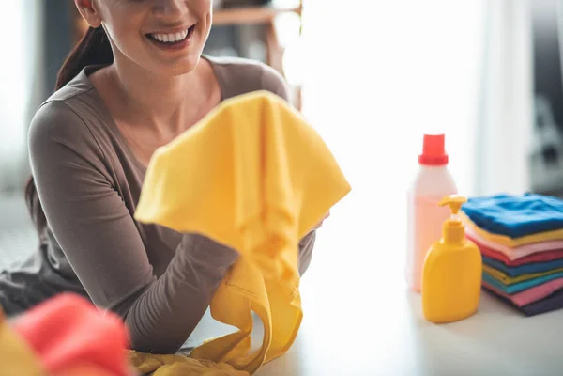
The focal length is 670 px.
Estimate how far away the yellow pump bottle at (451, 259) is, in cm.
93.4
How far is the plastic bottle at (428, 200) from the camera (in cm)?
101.2
